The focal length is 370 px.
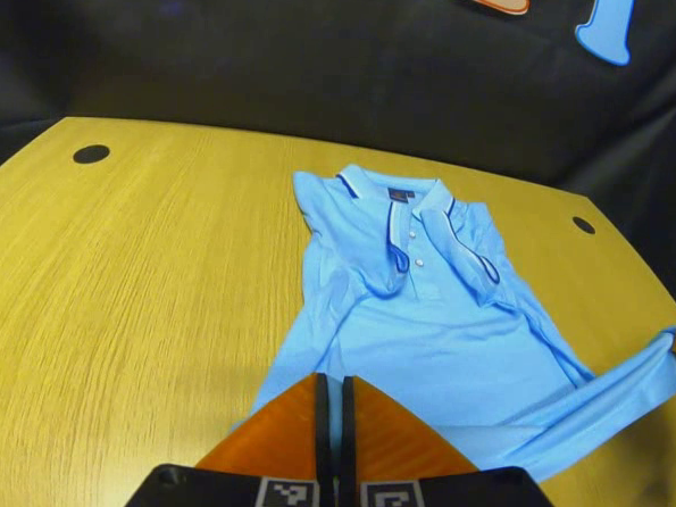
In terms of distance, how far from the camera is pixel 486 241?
414mm

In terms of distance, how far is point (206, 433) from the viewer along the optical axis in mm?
197

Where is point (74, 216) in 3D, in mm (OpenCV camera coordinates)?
(-275, -39, 305)

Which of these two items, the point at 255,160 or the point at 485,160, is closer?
the point at 255,160

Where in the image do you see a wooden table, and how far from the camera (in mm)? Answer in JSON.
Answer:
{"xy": [68, 298], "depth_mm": 238}

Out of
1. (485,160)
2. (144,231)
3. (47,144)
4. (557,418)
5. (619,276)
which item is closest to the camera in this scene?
(557,418)

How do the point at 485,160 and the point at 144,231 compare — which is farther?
the point at 485,160

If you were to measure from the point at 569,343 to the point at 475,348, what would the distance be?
0.426 ft

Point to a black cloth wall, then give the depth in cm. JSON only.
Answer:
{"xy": [295, 71], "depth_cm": 45.8}

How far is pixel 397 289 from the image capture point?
325 millimetres

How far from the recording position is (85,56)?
36.6 cm

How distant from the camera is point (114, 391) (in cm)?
19.7

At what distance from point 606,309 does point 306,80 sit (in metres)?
0.555

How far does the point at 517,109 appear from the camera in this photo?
0.532 meters

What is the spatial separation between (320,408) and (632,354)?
1.411ft

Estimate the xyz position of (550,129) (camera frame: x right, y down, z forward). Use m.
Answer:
(0.404, -0.262, 0.566)

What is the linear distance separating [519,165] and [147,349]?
69.6cm

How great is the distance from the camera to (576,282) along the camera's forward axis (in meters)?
0.410

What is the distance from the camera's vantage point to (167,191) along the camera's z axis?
0.371 meters
